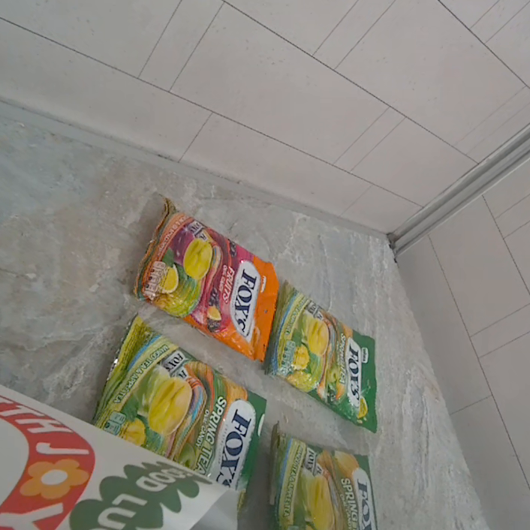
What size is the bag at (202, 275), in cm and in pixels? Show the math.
Actual size ≈ 16.2 cm
Edge pixels: (148, 246), (273, 313)
Apparent size = √((273 - 148)² + (313 - 246)²) = 142 px
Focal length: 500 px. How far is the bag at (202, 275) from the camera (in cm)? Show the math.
Depth = focal length × actual size / apparent size = 500 × 16.2 / 142 = 57.0 cm
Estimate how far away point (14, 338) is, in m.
0.41
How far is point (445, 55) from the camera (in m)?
0.65
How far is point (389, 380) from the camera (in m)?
0.73
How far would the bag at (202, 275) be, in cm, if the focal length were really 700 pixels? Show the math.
Depth = focal length × actual size / apparent size = 700 × 16.2 / 142 = 79.9 cm
